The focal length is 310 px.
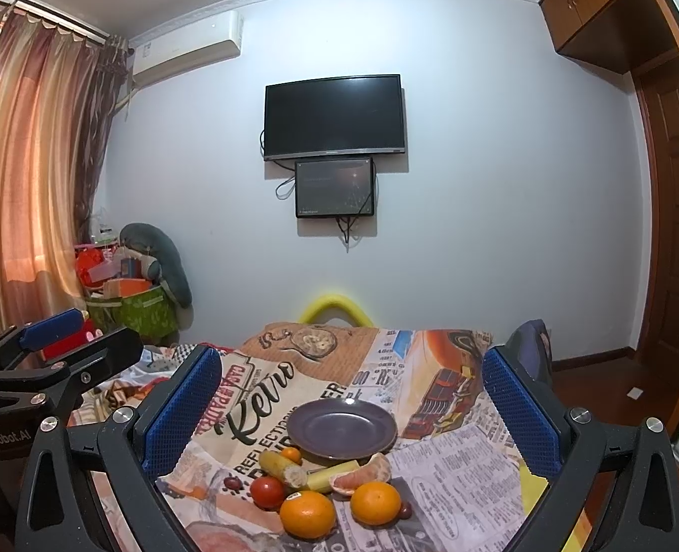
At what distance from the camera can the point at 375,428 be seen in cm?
51.2

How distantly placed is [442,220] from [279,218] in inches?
33.50

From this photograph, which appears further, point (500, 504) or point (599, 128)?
point (599, 128)

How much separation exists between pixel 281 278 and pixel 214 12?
1.846 meters

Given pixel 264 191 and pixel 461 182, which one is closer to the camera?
pixel 461 182

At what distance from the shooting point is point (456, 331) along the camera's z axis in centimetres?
84.4

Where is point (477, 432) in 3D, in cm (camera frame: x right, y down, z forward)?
(24.1, 28.0, 45.9)

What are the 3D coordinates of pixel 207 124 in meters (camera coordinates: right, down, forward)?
(-0.798, -0.895, 1.574)

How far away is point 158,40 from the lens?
1.359 meters

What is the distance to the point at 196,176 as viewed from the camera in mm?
1632

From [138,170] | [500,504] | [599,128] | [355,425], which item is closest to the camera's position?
[500,504]

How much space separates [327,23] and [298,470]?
6.606ft

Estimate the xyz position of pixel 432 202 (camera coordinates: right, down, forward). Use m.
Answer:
(0.469, -0.372, 1.495)

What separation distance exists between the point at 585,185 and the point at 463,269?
95.3cm

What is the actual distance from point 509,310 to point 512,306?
30mm

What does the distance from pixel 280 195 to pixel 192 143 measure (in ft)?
2.266

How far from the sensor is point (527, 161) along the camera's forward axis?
138.2 cm

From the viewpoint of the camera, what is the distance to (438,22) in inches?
50.80

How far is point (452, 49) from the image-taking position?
51.89 inches

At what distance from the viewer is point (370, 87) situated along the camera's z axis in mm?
1368

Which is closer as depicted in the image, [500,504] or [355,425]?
[500,504]

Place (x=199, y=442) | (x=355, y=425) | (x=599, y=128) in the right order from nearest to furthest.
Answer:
1. (x=199, y=442)
2. (x=355, y=425)
3. (x=599, y=128)

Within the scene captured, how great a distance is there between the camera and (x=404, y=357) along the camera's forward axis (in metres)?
0.753
